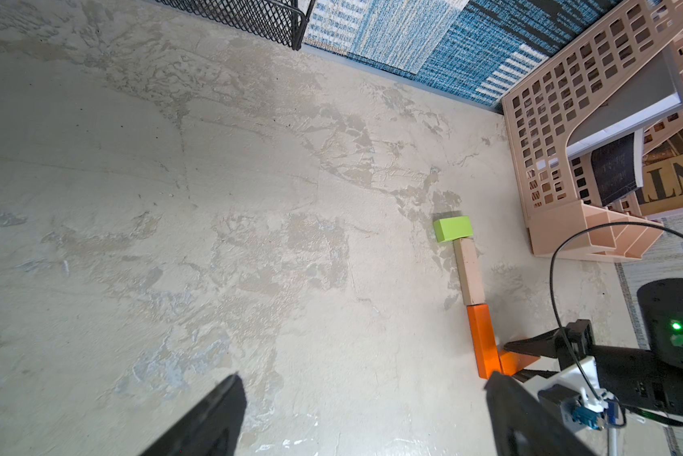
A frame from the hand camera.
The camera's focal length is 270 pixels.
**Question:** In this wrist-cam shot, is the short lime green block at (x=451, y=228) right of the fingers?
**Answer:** yes

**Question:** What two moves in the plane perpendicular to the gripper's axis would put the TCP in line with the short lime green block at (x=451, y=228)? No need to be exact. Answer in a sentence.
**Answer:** Aligning the claw with the short lime green block at (x=451, y=228) in the gripper's frame takes 11 centimeters right and 8 centimeters down.

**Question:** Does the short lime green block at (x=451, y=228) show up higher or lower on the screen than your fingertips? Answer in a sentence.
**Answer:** The short lime green block at (x=451, y=228) is higher in the picture.

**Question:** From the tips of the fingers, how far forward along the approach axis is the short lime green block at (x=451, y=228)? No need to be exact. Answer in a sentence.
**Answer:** The short lime green block at (x=451, y=228) lies ahead of the gripper tips, along the gripper axis, by 29 centimeters.

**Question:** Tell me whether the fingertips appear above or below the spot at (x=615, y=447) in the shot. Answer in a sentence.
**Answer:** The fingertips appear above the spot at (x=615, y=447) in the shot.

